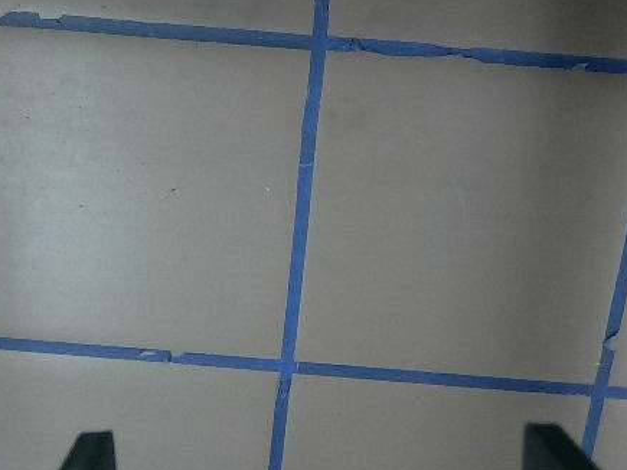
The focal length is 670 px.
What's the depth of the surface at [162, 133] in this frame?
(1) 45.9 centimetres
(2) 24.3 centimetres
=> 1
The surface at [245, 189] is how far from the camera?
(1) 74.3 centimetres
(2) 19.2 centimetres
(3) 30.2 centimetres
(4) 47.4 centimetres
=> 4
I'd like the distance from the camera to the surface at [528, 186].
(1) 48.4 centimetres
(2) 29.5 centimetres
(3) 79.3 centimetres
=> 1
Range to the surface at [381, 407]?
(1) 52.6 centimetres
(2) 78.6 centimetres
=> 1
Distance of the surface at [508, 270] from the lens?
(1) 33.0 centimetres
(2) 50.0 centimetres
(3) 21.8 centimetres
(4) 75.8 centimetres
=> 2
